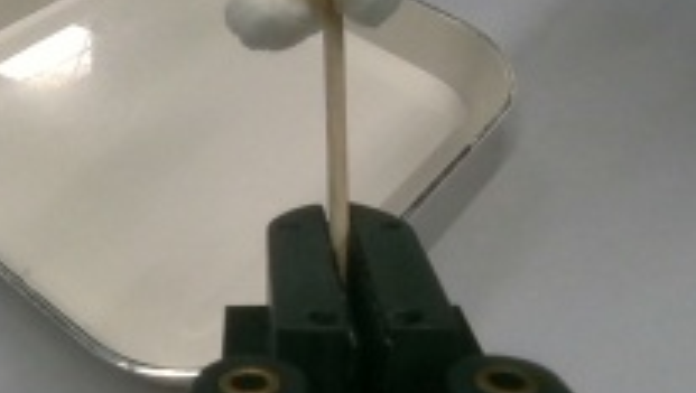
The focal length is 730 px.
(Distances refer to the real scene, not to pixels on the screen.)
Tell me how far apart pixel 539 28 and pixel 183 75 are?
0.130 meters

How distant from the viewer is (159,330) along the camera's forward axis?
160 mm

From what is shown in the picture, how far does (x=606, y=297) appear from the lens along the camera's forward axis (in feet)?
0.628

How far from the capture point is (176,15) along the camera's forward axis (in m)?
0.240

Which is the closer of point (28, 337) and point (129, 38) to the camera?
point (28, 337)

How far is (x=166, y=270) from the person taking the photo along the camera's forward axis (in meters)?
0.172

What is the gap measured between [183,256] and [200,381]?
0.107 m

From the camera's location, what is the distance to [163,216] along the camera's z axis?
182 millimetres

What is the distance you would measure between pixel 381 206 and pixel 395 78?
55 mm

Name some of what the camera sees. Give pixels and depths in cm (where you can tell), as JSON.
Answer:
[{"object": "white square tray", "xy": [99, 159], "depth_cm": 19.1}, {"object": "thin wooden skewer", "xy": [334, 142]}]

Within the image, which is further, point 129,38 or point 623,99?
point 623,99

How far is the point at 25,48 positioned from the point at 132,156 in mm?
58

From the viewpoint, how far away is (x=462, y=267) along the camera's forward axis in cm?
19.0

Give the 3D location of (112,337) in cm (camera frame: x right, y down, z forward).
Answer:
(-5.3, 3.2, 15.7)

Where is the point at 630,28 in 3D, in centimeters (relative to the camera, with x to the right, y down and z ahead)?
(10.0, -6.0, 27.9)

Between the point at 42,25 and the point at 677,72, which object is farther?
the point at 677,72

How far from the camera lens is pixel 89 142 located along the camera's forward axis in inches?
7.69

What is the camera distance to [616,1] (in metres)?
0.291
